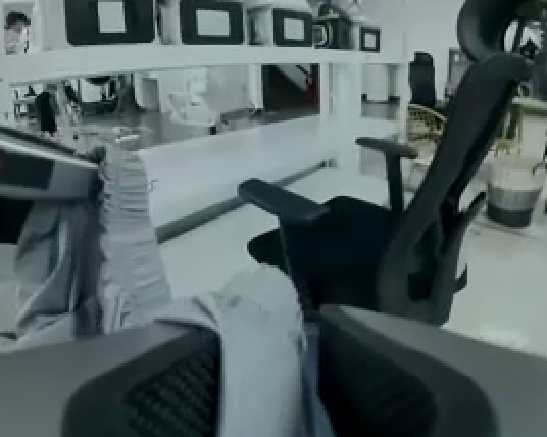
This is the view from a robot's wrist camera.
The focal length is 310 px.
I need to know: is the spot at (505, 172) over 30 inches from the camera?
yes

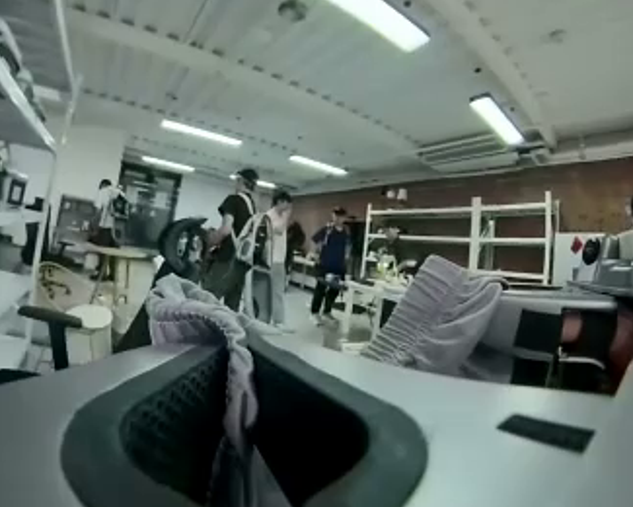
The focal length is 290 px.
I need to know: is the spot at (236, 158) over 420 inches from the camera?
no

